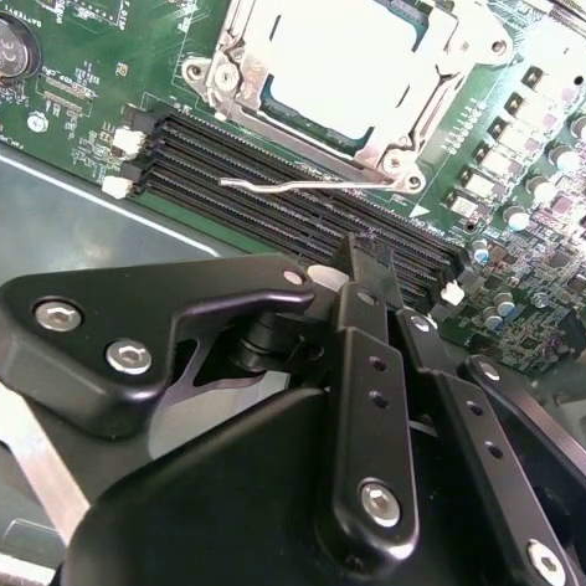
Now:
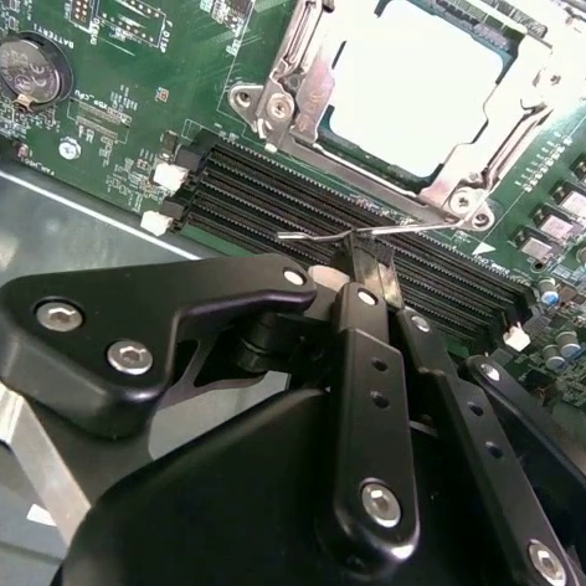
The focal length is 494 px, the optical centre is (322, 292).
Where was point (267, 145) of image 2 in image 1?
[217, 114]
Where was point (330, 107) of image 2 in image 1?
[270, 76]
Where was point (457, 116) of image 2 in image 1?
[382, 81]
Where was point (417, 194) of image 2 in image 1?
[353, 157]
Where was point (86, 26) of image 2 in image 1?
[52, 7]
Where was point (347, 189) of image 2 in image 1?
[291, 156]
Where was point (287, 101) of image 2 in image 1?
[232, 71]
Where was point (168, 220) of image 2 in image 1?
[127, 184]
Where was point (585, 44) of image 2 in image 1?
[487, 16]
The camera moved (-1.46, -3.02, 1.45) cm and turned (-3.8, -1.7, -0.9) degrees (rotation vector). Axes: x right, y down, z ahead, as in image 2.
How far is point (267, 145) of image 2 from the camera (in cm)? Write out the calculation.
In image 1: (217, 114)
Lens distortion: small
Corrected for the turn = (217, 114) rotated by (3.8, 1.7, 0.9) degrees = (233, 76)
Parallax in y = 76 - 145 = -69 px
Pixels from centre = 76 - 292 = -216 px
Depth = (focal length × move down - pixels from centre × move ahead) / parallax = (494 × (-3.02) - (-216) × 1.45) / (-69) = (-1491.88 - (-313.2)) / (-69) = -1178.68 / (-69) = 17.1 cm
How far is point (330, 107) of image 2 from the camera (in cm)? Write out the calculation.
In image 1: (270, 76)
Lens distortion: small
Corrected for the turn = (270, 76) rotated by (3.8, 1.7, 0.9) degrees = (287, 36)
Parallax in y = 36 - 107 = -71 px
Pixels from centre = 36 - 292 = -256 px
Depth = (focal length × move down - pixels from centre × move ahead) / parallax = (494 × (-3.02) - (-256) × 1.45) / (-71) = (-1491.88 - (-371.2)) / (-71) = -1120.68 / (-71) = 15.8 cm
